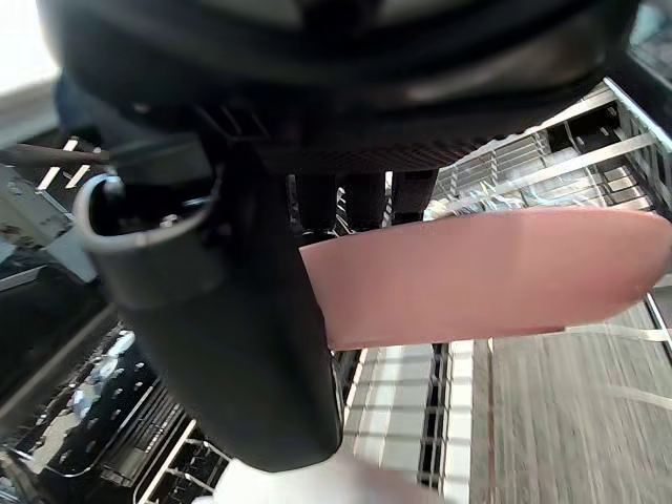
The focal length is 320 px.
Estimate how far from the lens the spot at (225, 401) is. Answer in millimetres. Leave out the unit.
68
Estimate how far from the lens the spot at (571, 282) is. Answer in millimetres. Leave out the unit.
86
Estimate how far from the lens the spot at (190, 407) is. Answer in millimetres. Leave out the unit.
69
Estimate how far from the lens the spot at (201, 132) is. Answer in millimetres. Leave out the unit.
51
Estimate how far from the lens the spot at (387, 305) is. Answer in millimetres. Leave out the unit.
89
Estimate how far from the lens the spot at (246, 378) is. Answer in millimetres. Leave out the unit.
65
